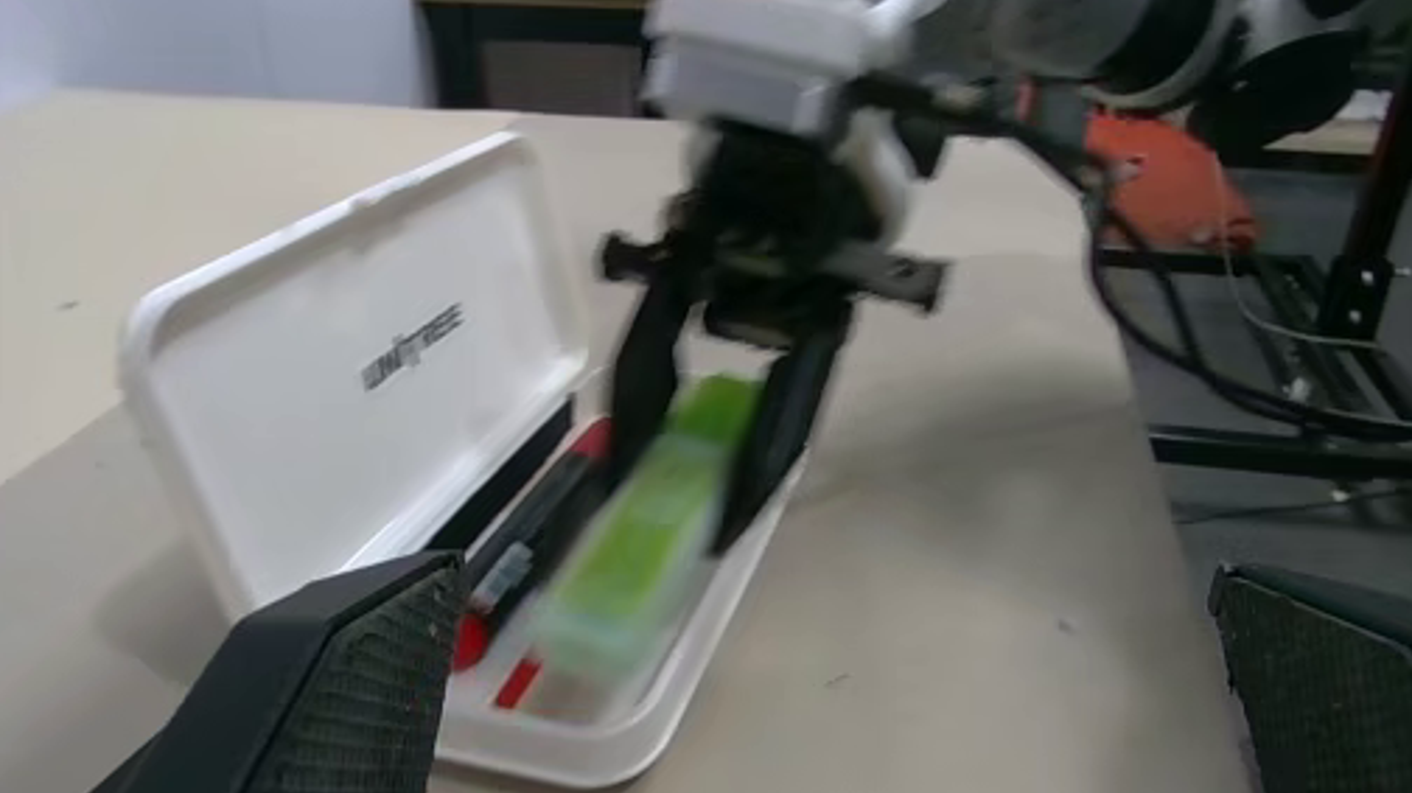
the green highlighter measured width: 2.7 centimeters
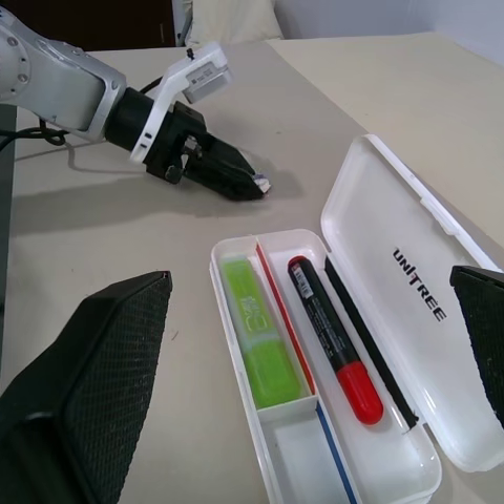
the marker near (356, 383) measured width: 1.6 centimeters
